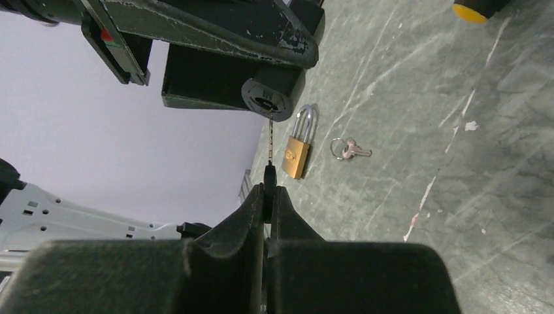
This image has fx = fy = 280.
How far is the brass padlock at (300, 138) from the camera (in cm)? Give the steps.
Actual span ~ 10.1 cm
Edge pixels: (290, 176), (309, 105)
Span in pixels = sqrt((309 - 290)**2 + (176 - 105)**2) = 73 px
Distance from the camera = focal length * actual span / span in pixels = 280 * 10.1 / 73 = 38.7 cm
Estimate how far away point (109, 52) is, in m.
0.127
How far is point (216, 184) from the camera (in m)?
0.718
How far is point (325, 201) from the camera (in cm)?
31.5
